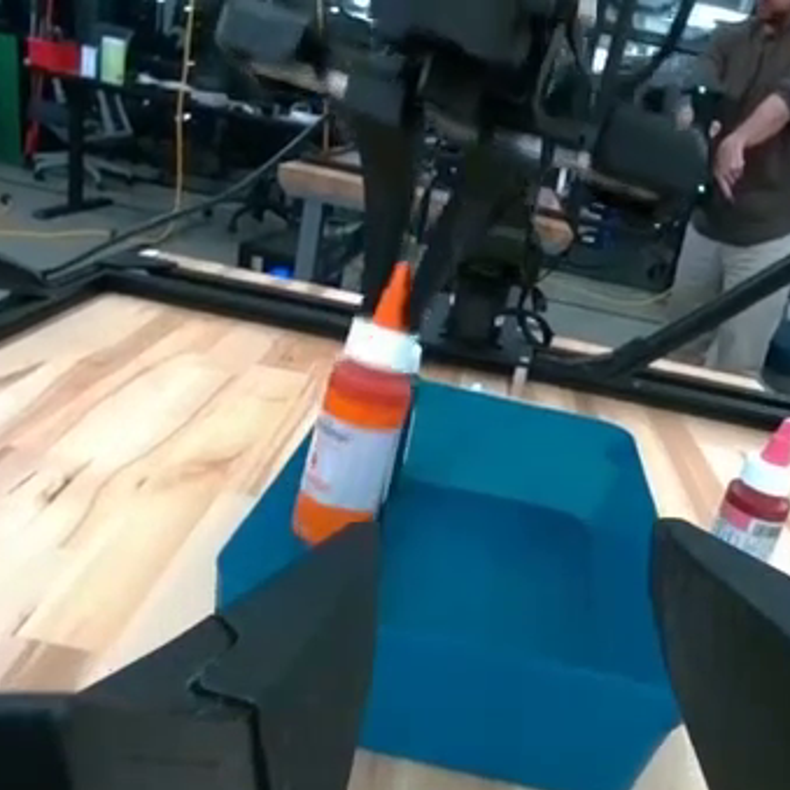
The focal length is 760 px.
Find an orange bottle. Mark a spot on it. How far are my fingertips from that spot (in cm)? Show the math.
Where the fingertips would meet: pixel (522, 558), depth ≈ 11.0 cm
Orange bottle: pixel (357, 420), depth ≈ 30.5 cm
Ahead = object depth - fingertip depth = 30.5 - 11.0 = 19.5 cm
Right of the fingertips ≈ -4.8 cm
Down from the fingertips ≈ -2.1 cm
Straight-line distance = √(ahead² + right² + down²) = √(19.5² + (-4.8)² + (-2.1)²) = 20.2 cm
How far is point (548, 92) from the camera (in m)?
0.271
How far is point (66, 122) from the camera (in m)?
4.432
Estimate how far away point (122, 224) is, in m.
3.992
